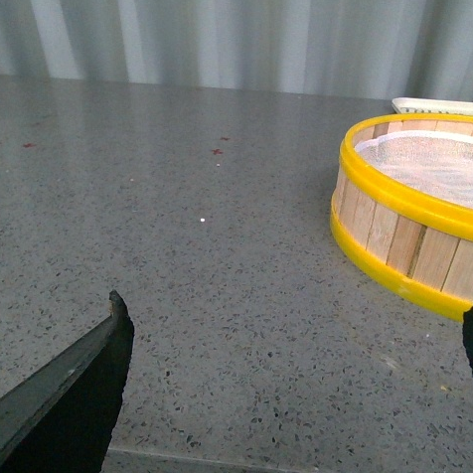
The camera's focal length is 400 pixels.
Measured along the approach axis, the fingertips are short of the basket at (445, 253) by 10.8 cm.
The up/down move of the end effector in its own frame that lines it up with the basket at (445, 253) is 4.7 cm down.
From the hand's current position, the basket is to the right.
